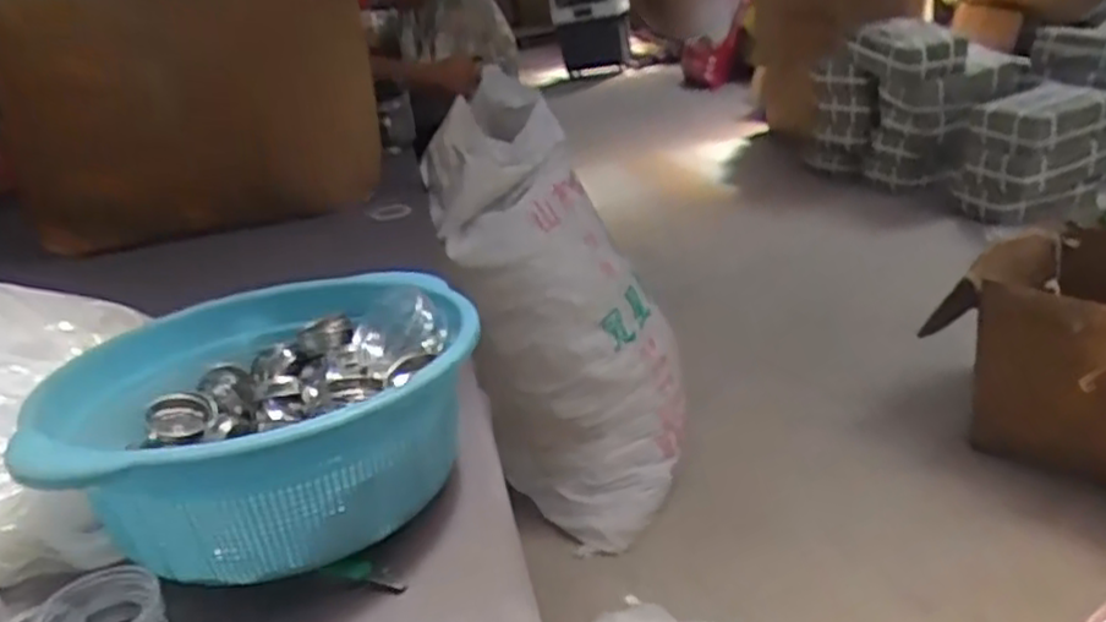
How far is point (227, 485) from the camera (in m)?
0.519
